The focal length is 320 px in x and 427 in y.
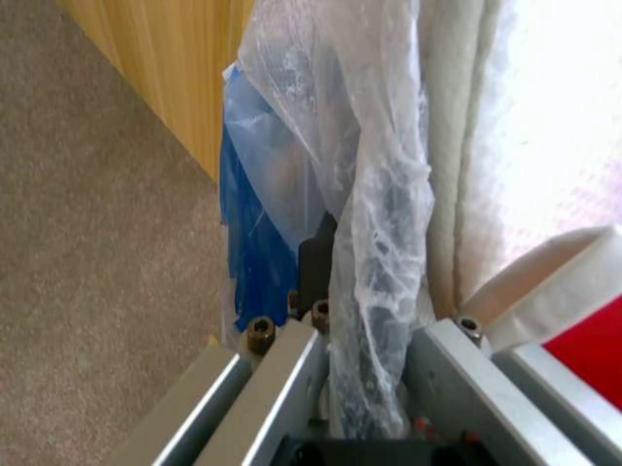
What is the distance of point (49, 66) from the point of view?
18.72 inches

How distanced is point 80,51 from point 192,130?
0.23m

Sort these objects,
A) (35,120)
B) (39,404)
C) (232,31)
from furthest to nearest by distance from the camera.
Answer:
(35,120) → (39,404) → (232,31)

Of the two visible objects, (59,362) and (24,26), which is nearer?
(59,362)

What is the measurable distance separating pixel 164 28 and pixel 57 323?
30.4 centimetres

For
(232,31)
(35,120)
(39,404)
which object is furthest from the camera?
(35,120)

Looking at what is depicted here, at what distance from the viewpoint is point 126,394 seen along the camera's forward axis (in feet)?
1.29

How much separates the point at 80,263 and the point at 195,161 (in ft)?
0.62

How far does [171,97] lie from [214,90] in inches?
4.49

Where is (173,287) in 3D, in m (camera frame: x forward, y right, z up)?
(0.443, -0.192, -0.055)

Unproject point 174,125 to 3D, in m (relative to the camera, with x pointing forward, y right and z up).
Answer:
(0.473, -0.204, 0.123)

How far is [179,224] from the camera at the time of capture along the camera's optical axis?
1.533ft

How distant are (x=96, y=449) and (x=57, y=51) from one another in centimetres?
44.3

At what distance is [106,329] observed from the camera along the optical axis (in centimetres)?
40.7

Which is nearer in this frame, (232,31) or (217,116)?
(232,31)

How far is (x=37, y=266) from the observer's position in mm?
404

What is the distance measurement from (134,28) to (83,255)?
0.23m

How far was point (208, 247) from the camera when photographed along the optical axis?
0.47m

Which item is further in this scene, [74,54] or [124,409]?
[74,54]

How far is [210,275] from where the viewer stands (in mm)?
462

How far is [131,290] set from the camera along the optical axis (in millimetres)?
427

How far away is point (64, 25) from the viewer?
19.61 inches

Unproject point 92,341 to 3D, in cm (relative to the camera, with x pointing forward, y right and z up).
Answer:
(39.9, -27.7, -10.2)
